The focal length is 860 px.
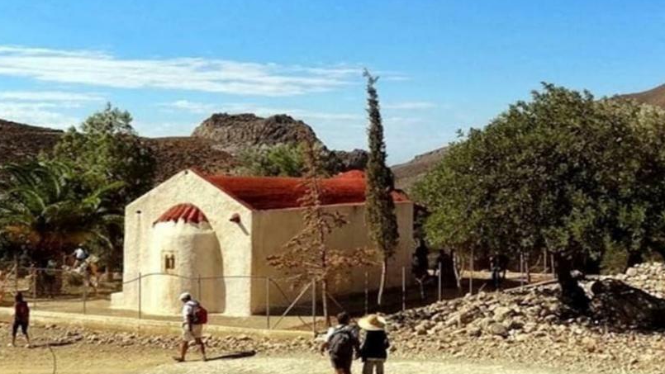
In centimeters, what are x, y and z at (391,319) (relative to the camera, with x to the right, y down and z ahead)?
(144, 321, 2098)

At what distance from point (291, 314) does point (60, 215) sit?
9923mm

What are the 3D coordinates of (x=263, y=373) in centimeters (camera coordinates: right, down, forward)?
(-128, 350, 1640)

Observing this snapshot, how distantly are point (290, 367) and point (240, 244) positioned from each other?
239 inches

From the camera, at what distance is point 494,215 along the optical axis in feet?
67.7

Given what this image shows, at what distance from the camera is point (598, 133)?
21.2 m

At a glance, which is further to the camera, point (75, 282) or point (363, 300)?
point (75, 282)

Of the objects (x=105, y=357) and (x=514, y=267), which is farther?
(x=514, y=267)

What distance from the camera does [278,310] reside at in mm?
22284

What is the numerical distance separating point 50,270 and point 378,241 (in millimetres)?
10455

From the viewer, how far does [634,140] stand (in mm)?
21652

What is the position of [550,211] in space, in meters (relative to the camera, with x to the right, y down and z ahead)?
(5.23, 0.60, 20.33)

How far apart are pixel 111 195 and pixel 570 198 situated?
22.1 meters

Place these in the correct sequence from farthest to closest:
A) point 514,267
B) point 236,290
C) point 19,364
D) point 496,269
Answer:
point 514,267, point 496,269, point 236,290, point 19,364

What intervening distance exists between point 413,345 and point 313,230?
436 centimetres

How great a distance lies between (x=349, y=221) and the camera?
2515 cm

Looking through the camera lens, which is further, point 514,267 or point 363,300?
point 514,267

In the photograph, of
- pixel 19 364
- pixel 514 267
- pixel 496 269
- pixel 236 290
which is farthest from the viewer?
pixel 514 267

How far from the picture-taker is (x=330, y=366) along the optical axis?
16.7m

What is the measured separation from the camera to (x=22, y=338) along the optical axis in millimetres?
21608

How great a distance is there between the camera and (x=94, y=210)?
28.9 metres

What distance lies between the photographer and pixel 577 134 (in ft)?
69.3

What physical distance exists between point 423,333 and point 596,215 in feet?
16.2
